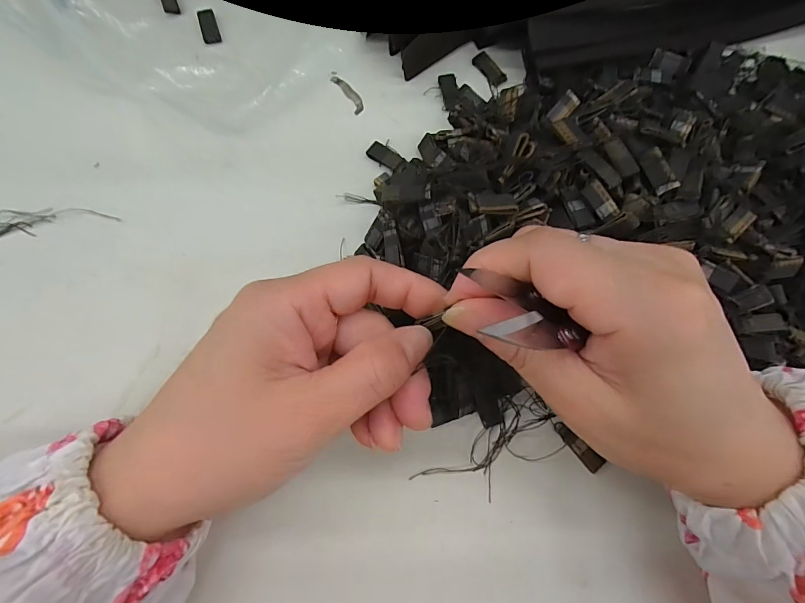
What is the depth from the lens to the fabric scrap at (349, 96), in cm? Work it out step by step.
Opposite edges: (334, 74), (362, 112)
Physical span parallel to the image plane ~ 2.8 cm
Apparent span = sqrt((362 - 334)**2 + (112 - 74)**2) = 47 px
Focal length ~ 400 px
Distance from the camera = focal length * physical span / apparent span = 400 * 2.8 / 47 = 23.8 cm
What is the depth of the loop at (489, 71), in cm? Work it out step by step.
Opposite edges: (476, 54), (501, 84)
Physical span parallel to the image plane ~ 2.4 cm
Apparent span = sqrt((501 - 476)**2 + (84 - 54)**2) = 39 px
Distance from the camera = focal length * physical span / apparent span = 400 * 2.4 / 39 = 24.6 cm
